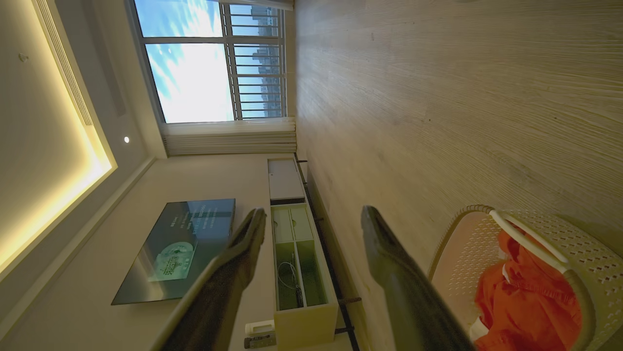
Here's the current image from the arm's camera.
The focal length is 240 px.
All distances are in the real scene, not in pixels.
- Can you measure the point at (137, 44) to the point at (338, 39)?
- 10.7 ft
- Can you measure the point at (51, 239) to the point at (311, 90)?
- 9.4 ft
- Can you measure the point at (324, 194) to the point at (66, 126)?
- 10.0 ft
- Which one is deeper in the image, the point at (137, 44) or the point at (338, 39)?
- The point at (137, 44) is further.
- Can you tell me which is farther away, the point at (66, 126) or the point at (324, 194)?
- The point at (66, 126) is the farther one.
- At what distance from the camera does the point at (380, 17) appear?
- Somewhere near 3.1 ft.
- I'd like the distance from the camera to the point at (311, 90).
- Approximately 8.3 ft.
